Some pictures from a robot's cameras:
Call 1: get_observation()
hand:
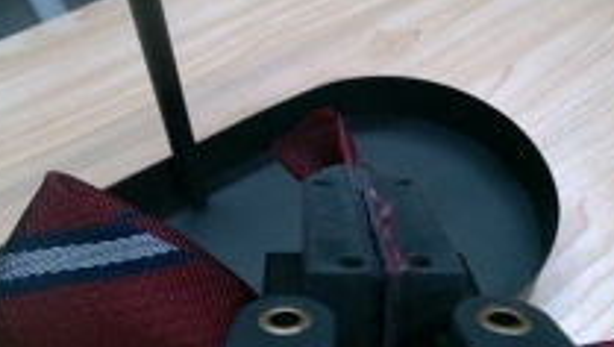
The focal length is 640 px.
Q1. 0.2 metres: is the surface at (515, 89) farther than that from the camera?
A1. Yes

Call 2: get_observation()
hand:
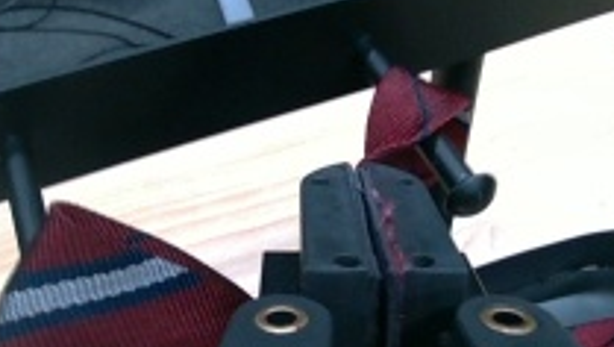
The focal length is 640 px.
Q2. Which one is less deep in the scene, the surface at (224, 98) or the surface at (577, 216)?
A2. The surface at (224, 98), it seems.

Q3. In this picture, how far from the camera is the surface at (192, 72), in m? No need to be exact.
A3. Close to 0.11 metres.

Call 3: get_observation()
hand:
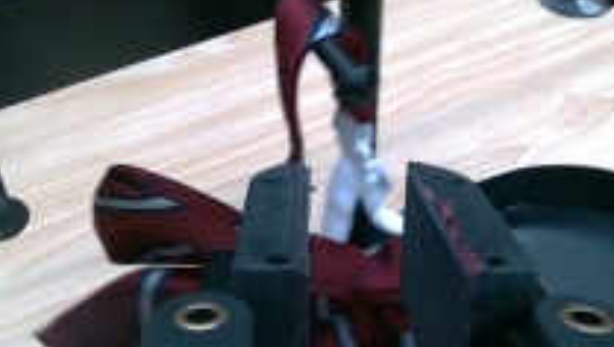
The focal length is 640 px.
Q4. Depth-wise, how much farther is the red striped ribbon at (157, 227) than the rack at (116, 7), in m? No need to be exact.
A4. Approximately 0.03 metres.

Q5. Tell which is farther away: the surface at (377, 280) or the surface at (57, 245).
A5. The surface at (57, 245) is farther.

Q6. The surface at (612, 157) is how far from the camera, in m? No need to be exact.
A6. Estimated at 0.34 metres.

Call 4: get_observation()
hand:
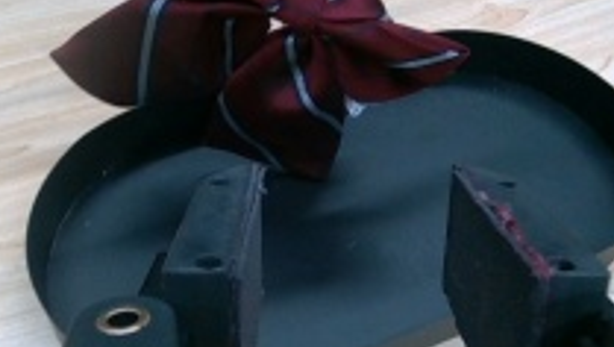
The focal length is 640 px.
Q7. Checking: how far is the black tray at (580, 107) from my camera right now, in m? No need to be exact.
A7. It's roughly 0.36 metres from the lens.

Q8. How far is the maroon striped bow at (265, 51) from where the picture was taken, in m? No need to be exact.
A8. It's roughly 0.25 metres from the lens.

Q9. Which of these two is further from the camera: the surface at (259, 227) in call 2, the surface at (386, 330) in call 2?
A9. The surface at (259, 227) in call 2 is the farther one.

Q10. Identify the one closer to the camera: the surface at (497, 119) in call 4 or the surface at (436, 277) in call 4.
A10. The surface at (436, 277) in call 4 is in front.

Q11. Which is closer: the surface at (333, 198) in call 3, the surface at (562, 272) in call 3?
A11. The surface at (333, 198) in call 3, by the look of it.

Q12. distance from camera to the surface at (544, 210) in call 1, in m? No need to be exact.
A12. Depth: 0.31 metres.

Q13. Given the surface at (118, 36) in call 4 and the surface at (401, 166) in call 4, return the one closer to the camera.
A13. The surface at (118, 36) in call 4 is nearer the lens.

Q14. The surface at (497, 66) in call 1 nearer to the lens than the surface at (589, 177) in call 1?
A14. No

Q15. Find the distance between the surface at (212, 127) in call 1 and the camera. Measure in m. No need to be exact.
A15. The depth is 0.37 metres.

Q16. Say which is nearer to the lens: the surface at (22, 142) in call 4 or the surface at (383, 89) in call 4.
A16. The surface at (383, 89) in call 4 is nearer the lens.

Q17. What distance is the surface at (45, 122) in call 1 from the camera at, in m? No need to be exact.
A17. About 0.38 metres from the camera.

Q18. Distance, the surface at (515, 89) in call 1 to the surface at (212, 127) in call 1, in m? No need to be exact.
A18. 0.18 metres

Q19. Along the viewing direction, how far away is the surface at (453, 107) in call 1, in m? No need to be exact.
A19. The camera is 0.35 metres from the surface at (453, 107) in call 1.

